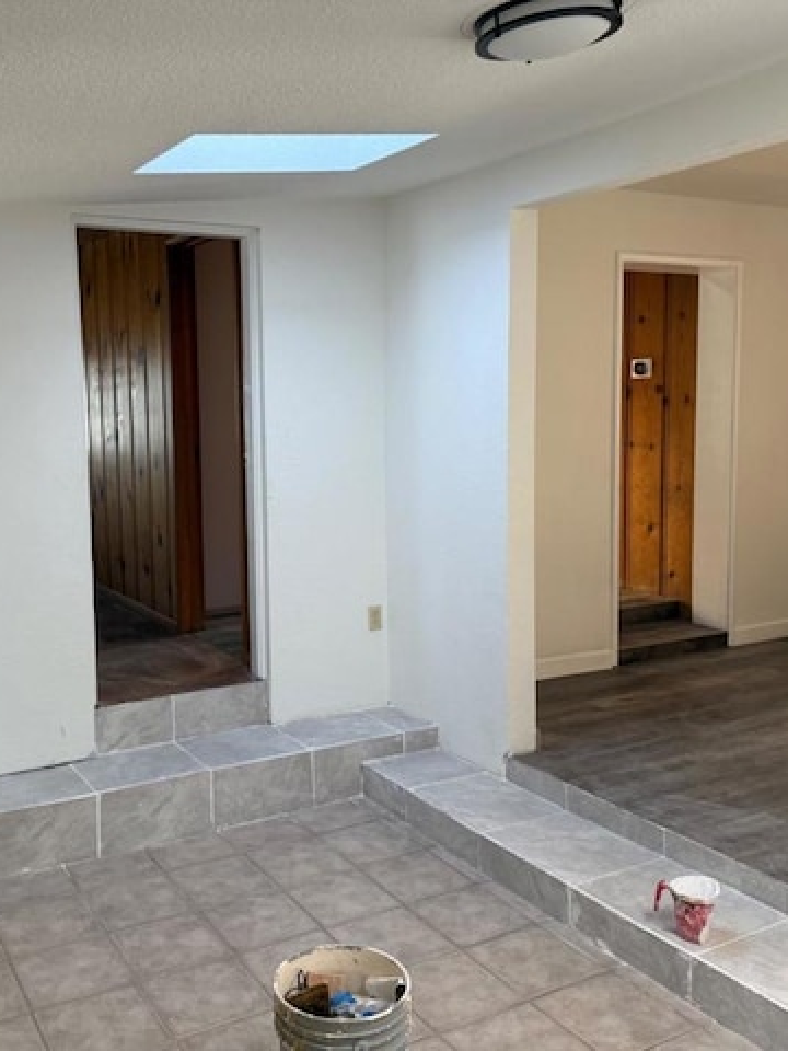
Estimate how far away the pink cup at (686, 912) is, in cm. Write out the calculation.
Opposite edges: (694, 874), (694, 944)
True span ~ 17.5 cm
Span in pixels = 944 - 874 = 70 px
Focal length ~ 1040 px
Distance = focal length * true span / span in pixels = 1040 * 17.5 / 70 = 260.0 cm
